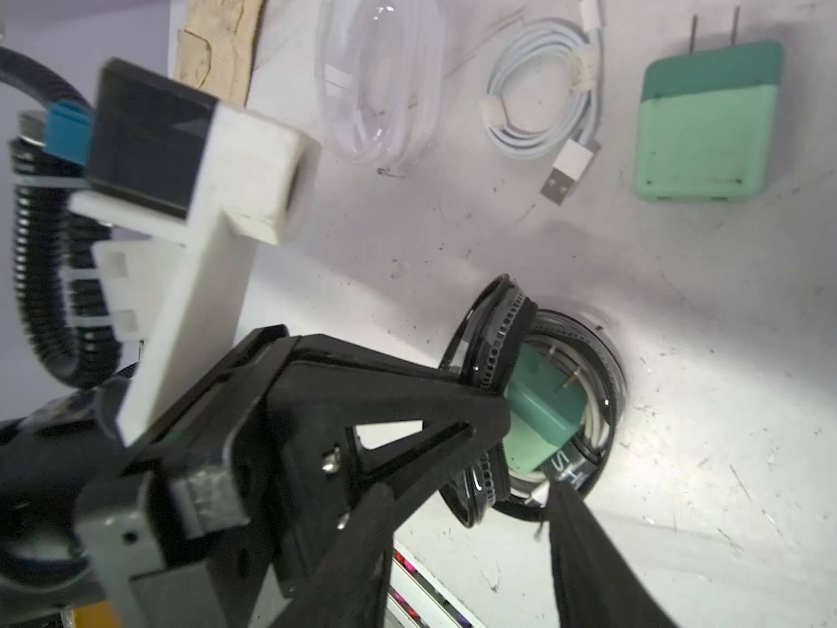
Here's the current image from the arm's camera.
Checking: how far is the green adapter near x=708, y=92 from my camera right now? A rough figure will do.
Around 123 mm.

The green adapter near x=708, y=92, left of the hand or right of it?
Right.

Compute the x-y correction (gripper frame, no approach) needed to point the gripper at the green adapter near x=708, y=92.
Right by 81 mm; up by 90 mm.

